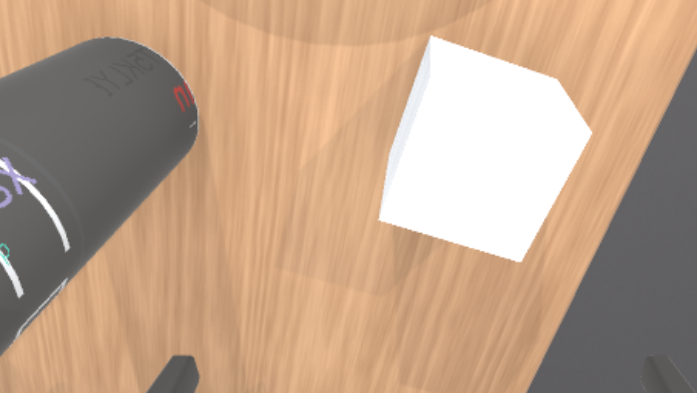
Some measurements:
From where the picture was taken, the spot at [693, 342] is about 51.0 in away.
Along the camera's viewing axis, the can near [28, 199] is 5.0 in out.
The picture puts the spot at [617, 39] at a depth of 6.9 in.
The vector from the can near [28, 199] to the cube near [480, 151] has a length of 4.4 in.
